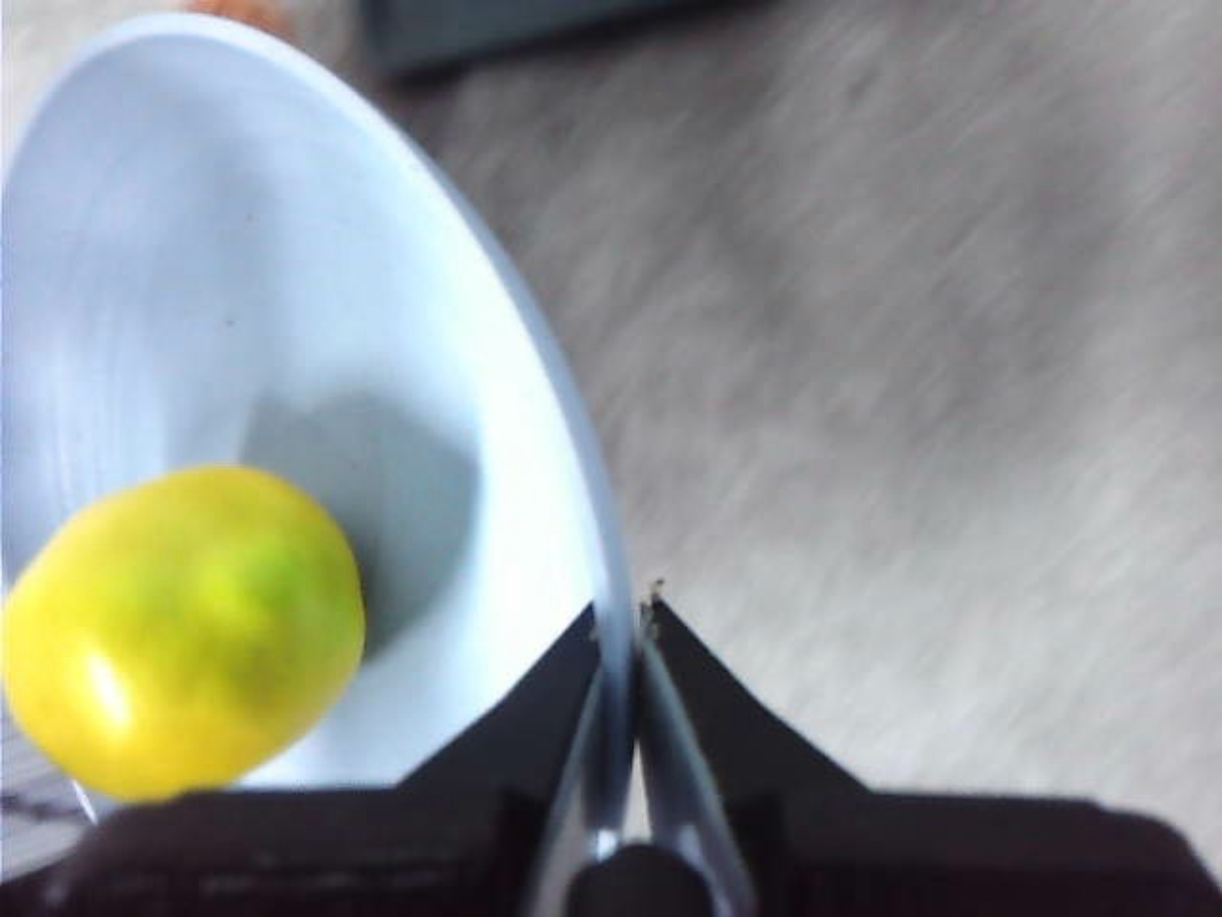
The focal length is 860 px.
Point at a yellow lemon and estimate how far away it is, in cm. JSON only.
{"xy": [184, 625], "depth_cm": 15.2}
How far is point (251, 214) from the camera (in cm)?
17.3
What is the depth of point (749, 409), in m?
0.246
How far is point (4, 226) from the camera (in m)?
0.185
